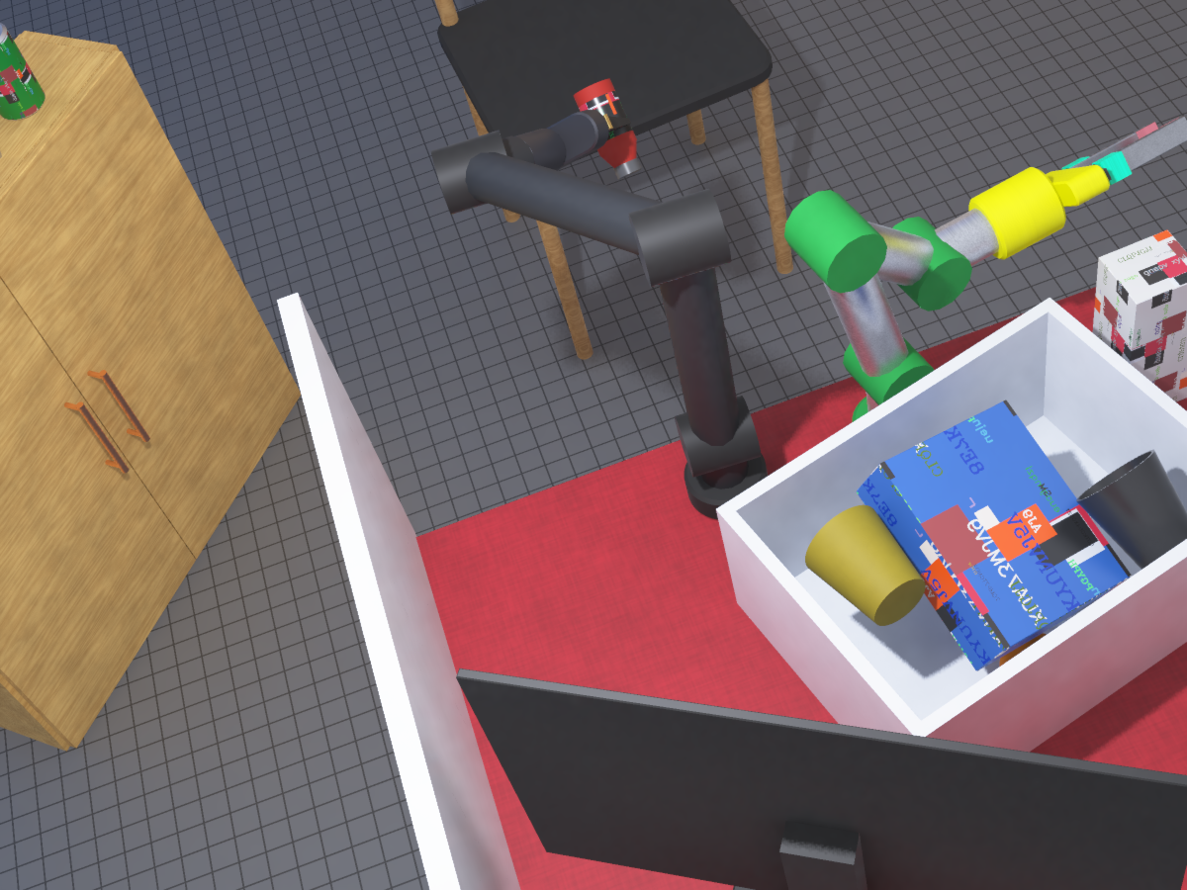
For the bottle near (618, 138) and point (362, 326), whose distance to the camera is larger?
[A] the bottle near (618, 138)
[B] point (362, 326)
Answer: [B]
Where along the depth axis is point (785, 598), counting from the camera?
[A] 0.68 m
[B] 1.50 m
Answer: [B]
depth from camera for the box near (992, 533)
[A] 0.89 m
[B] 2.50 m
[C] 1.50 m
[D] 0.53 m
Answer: [C]
